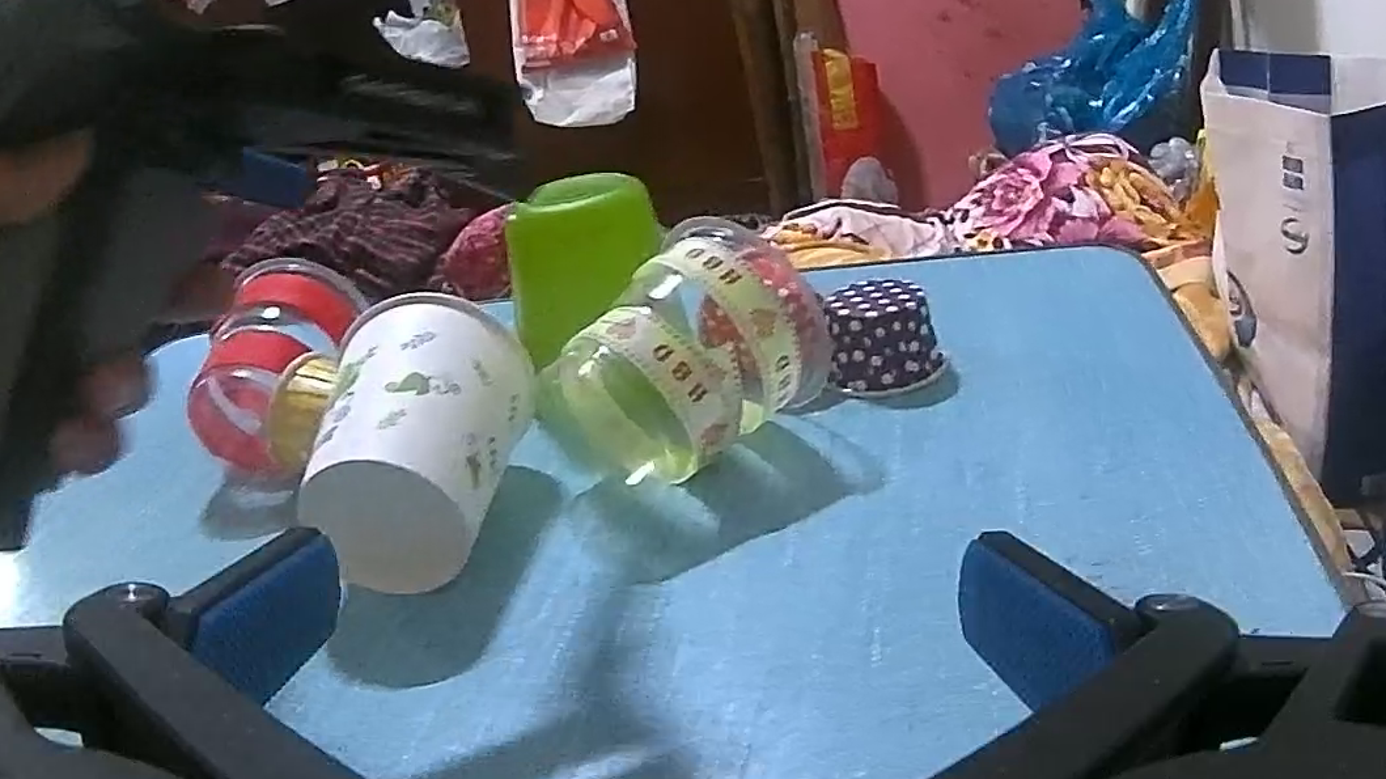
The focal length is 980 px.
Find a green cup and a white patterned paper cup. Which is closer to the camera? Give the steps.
Green cup: at (581, 261), depth ≈ 35.8 cm
White patterned paper cup: at (415, 437), depth ≈ 26.3 cm
Depths: 26.3 < 35.8
Closer to the camera: white patterned paper cup
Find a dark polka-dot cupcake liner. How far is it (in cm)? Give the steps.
Pixel: (880, 337)
Edges: (878, 280), (890, 394)
Size in pixels = √((890 - 878)² + (394 - 280)²) = 115 px
Actual size ≈ 4.3 cm
Depth = focal length × actual size / size in pixels = 980 × 4.3 / 115 = 36.6 cm
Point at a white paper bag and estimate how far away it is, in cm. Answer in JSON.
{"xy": [1318, 221], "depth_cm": 59.5}
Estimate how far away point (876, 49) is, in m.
2.714
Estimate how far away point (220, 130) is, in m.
0.215
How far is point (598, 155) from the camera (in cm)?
266.5
